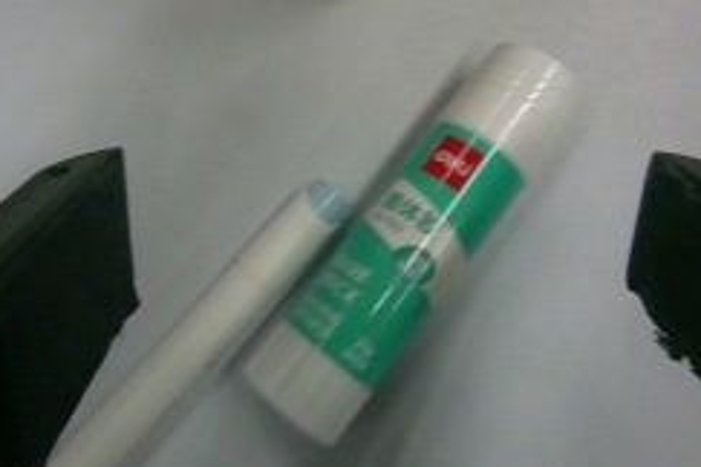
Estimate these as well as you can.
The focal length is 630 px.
- the glue stick @ (321, 364) real-world length: 97 mm
- the glue stick @ (321, 364) grip opening: 26 mm
- camera range to the white pen: 137 mm
- the glue stick @ (321, 364) camera range: 125 mm
